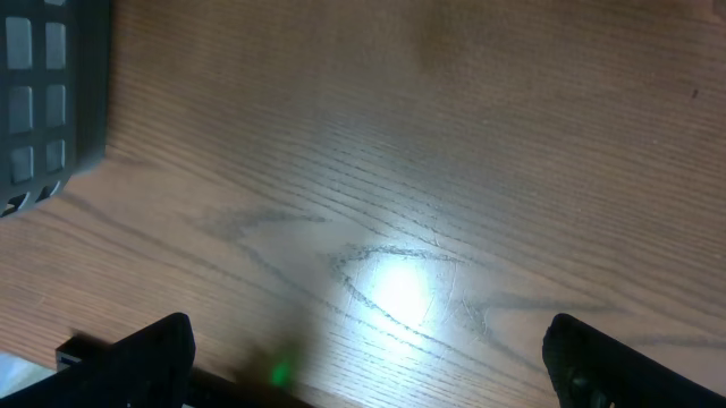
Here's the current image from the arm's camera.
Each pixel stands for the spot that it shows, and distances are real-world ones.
### Measure point (670, 27) to point (336, 58), straight line.
7.8 inches

### Okay, point (336, 58) versus point (91, 278): which one's closer to the camera?
point (336, 58)

### What depth does the camera see point (609, 190) at?
9.4 inches

### What is the range offset of point (20, 218) behind point (469, 110)?
4.0 inches

### depth from camera for point (670, 27)
8.2 inches

### What's the 3D distance point (20, 218) to point (609, 190)?
19.5 inches

### Find the distance between point (24, 158) and the camera.
8.9 inches

